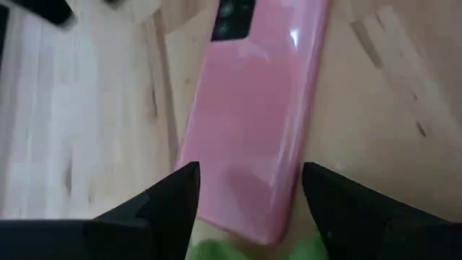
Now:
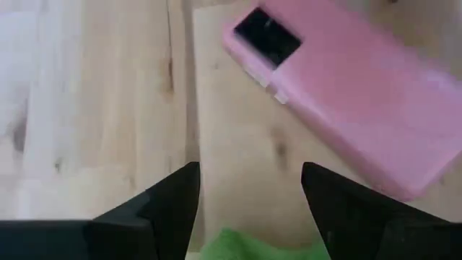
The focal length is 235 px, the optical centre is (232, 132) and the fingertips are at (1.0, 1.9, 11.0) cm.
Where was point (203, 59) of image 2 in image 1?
[176, 77]
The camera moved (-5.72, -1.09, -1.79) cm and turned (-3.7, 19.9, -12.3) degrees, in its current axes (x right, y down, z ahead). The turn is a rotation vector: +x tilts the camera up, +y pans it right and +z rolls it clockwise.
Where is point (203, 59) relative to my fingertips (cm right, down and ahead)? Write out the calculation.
Match in image 1: (176, 77)
Lens distortion: small
Corrected for the turn = (176, 77) rotated by (3.7, -19.9, 12.3) degrees = (94, 28)
Shift in x = 94 - 203 = -109 px
Pixels from centre = 94 - 232 = -138 px
Depth = (focal length * move right - pixels from centre * move ahead) / shift = (235 * (-5.72) - (-138) * (-1.79)) / (-109) = (-1344.2 - 247.02) / (-109) = -1591.22 / (-109) = 14.6 cm
Right of the camera = (x - centre x) * depth / focal length = (203 - 232) * 14.6 / 235 = -1.8 cm
Down from the camera = (y - centre y) * depth / focal length = (59 - 132) * 14.6 / 235 = -4.5 cm
From the fingertips = (right, down, depth) - fingertips = (-1.8, -4.5, 14.6) - (1.0, 1.9, 11.0) = (-2.8, -6.4, 3.6) cm
Would the fingertips close on that exact spot? no
